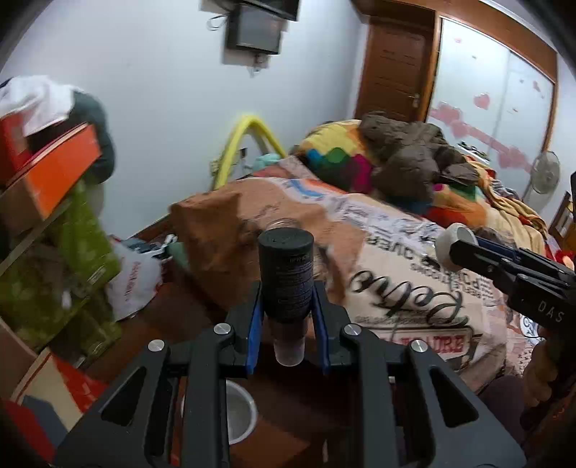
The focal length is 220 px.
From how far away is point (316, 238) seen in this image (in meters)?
0.464

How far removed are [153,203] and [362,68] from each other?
2912 mm

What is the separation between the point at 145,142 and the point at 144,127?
74mm

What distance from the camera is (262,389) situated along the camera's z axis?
582 millimetres

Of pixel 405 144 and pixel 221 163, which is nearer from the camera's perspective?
pixel 405 144

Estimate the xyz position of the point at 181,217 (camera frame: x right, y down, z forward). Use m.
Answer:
(-0.262, -0.035, 0.494)

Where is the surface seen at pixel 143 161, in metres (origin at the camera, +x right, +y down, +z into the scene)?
(-0.674, -0.330, 0.830)

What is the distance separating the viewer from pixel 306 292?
0.102m

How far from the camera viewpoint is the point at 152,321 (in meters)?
0.695

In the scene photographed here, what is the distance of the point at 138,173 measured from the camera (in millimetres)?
830

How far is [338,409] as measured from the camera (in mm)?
537

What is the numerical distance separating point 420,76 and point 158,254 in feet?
10.389

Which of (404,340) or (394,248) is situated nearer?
(404,340)

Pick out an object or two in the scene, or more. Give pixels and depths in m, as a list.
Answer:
- brown jacket [407,158]: 0.564 m
- white plastic bag [133,281]: 0.678 m
- newspaper-print cover [414,259]: 0.436 m

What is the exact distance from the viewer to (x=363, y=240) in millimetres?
477

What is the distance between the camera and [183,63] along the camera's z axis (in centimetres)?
72.2

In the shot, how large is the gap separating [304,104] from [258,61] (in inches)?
29.39

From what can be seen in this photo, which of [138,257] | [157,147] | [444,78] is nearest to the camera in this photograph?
[138,257]
